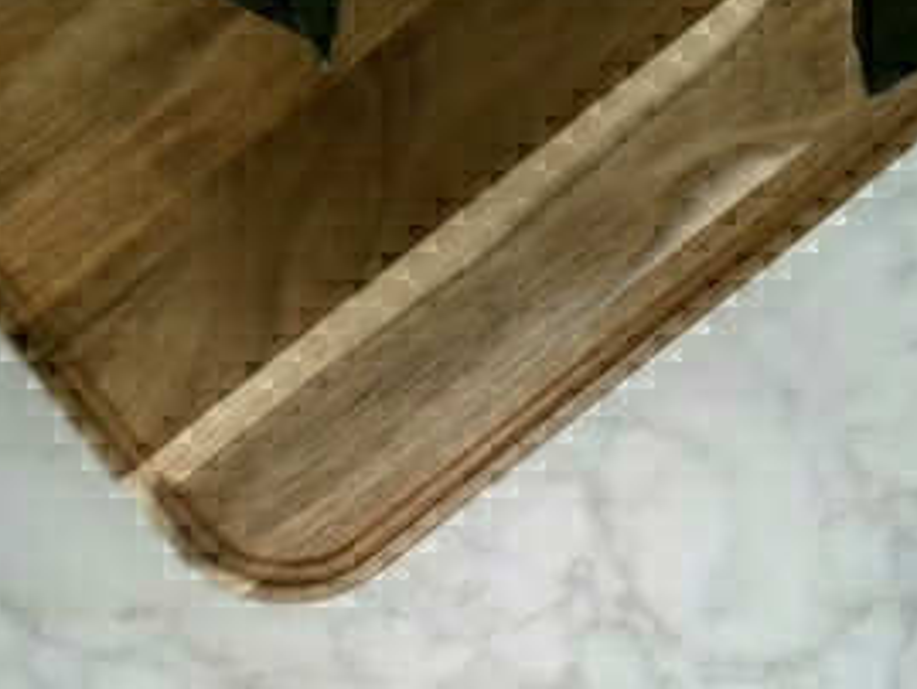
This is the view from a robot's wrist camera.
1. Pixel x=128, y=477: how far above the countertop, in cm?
1.5 cm
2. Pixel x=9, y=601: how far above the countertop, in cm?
0.0 cm
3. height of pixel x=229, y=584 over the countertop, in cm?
1.5 cm
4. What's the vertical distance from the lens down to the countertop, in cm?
42.0 cm
